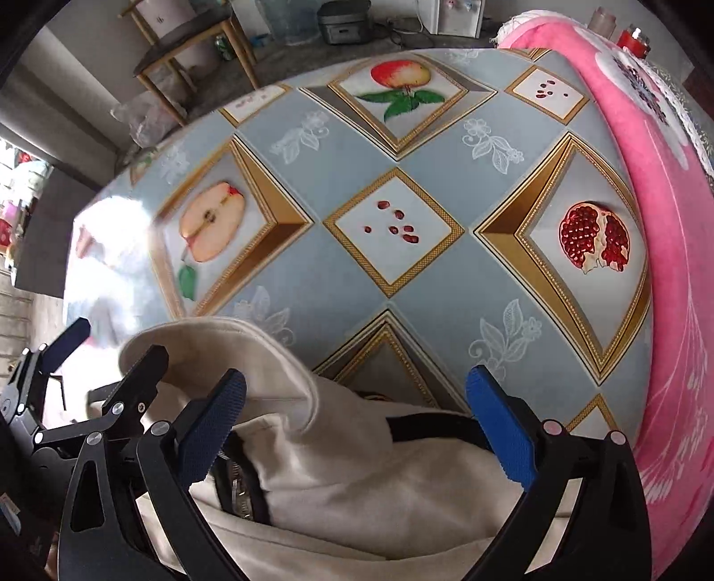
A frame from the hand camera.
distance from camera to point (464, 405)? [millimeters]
About 148 millimeters from the camera.
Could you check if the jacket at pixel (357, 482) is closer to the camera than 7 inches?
yes
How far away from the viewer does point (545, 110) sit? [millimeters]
It's 151 millimeters away.
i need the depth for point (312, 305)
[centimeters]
17.2 centimeters, roughly.
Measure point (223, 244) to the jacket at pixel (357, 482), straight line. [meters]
Around 0.188 meters.
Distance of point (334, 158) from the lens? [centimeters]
18.8 centimeters, roughly.
